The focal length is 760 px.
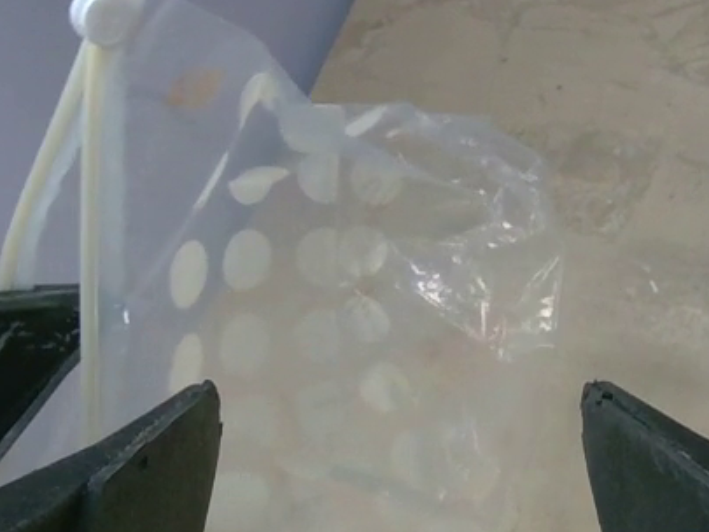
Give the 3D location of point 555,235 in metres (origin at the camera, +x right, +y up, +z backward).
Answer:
(0.144, 0.022, -0.532)

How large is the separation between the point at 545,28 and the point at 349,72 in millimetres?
219

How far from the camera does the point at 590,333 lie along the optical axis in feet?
1.60

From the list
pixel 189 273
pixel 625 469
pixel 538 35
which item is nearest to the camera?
pixel 625 469

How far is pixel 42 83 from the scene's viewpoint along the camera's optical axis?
64.4cm

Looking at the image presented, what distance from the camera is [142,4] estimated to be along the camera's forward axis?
225 millimetres

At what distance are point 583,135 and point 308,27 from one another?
377 mm

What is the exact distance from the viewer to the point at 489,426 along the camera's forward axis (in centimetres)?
49.9

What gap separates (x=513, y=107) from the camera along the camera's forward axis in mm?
611

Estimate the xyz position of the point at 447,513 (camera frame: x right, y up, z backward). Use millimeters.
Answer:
(60, -159, -484)

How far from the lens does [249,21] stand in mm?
770

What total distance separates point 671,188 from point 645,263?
0.06 m

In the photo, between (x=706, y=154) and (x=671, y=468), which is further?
(x=706, y=154)

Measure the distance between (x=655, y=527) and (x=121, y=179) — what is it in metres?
0.18

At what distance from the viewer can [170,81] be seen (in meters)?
0.24

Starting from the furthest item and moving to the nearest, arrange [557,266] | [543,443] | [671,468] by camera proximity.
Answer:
1. [557,266]
2. [543,443]
3. [671,468]

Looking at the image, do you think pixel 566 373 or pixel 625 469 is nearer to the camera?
pixel 625 469

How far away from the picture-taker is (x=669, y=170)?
50.0 centimetres

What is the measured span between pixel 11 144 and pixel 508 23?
42.8 cm

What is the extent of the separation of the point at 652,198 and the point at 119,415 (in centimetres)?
38.9

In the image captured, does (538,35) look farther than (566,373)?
Yes

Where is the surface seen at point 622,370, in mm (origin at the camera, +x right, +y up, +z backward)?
(169, -65, -466)

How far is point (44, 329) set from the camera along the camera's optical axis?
251mm
